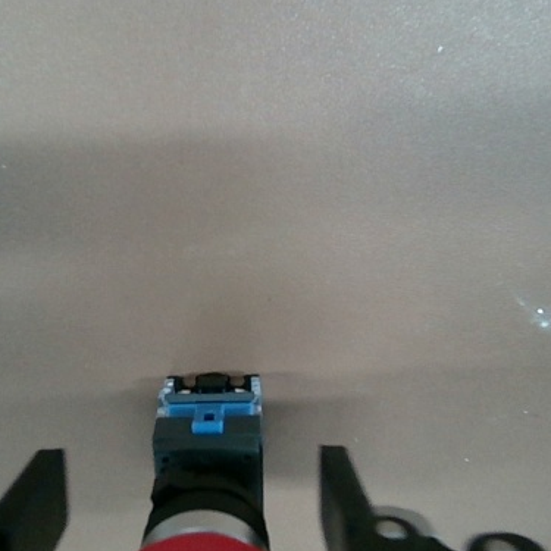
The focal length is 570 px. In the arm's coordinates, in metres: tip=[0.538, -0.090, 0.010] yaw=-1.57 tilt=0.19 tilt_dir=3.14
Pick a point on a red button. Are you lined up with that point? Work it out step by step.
Red button: at (206, 485)
Spot straight below the gripper: (197, 430)
Offset right in the image ≈ 0.005 m
Offset up in the image ≈ 0.012 m, ignoring height (the point only appears below the landing spot because of the viewpoint)
Image right, in the arm's axes = (cos(yaw), sin(yaw)) = (cos(-1.57), sin(-1.57)) = (0.001, -1.000)
Image up, in the arm's axes = (-sin(yaw), cos(yaw)) = (1.000, 0.001)
Move = offset right × image right + offset up × image up = 0.005 × (0.001, -1.000) + 0.012 × (1.000, 0.001) = (0.012, -0.005) m
Goal = tip + move = (0.538, -0.090) + (0.012, -0.005) = (0.550, -0.095) m
Distance to move = √(0.012² + (-0.005)²) = 0.013 m
Lined up (within 0.02 m)? 0.013 < 0.02, so yes
